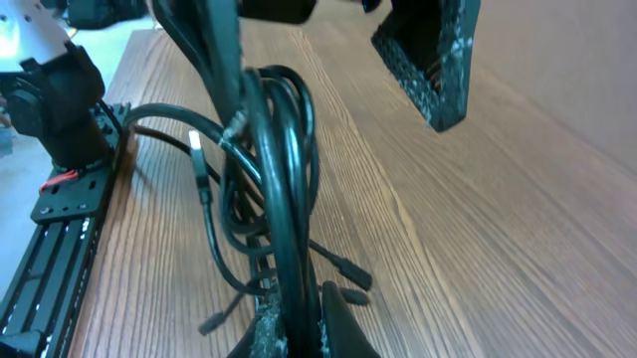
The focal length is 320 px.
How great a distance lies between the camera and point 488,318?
32.1cm

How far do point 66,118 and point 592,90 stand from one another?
0.760m

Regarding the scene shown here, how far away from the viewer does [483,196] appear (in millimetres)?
444

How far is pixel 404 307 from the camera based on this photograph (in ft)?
1.069

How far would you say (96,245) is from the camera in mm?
358

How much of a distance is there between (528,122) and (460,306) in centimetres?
42.1

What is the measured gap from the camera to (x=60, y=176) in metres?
0.397

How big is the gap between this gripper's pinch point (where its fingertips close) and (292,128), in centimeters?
5.2

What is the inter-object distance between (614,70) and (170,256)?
693 millimetres

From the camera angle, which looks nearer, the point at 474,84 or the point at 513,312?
the point at 513,312

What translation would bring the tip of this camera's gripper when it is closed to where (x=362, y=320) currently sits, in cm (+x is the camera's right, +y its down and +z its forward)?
(4.6, 10.5, 22.0)

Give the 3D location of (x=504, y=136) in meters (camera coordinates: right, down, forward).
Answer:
(0.323, -0.070, 0.550)

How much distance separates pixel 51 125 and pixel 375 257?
383 millimetres

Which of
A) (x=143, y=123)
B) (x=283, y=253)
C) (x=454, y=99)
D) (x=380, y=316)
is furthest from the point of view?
(x=143, y=123)

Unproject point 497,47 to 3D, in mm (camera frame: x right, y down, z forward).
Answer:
(406, -292, 717)

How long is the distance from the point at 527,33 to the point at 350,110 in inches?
15.81

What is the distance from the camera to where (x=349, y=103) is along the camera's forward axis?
0.601 m

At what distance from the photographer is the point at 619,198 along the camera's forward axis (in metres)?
0.454

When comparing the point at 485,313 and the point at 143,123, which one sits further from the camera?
the point at 143,123

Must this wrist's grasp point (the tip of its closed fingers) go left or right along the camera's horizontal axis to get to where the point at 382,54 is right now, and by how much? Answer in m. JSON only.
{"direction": "right", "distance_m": 0.036}

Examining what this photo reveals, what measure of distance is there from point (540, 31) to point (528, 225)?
16.71 inches

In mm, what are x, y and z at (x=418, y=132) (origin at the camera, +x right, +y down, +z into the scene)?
(174, -75, 545)

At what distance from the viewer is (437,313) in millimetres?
323

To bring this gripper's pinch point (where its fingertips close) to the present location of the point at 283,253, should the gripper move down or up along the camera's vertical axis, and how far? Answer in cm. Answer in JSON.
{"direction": "up", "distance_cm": 2.0}

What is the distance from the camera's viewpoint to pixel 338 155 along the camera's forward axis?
0.493 metres

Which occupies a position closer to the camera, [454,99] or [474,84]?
[454,99]

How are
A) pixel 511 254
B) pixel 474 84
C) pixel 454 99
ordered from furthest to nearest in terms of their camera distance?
pixel 474 84
pixel 511 254
pixel 454 99
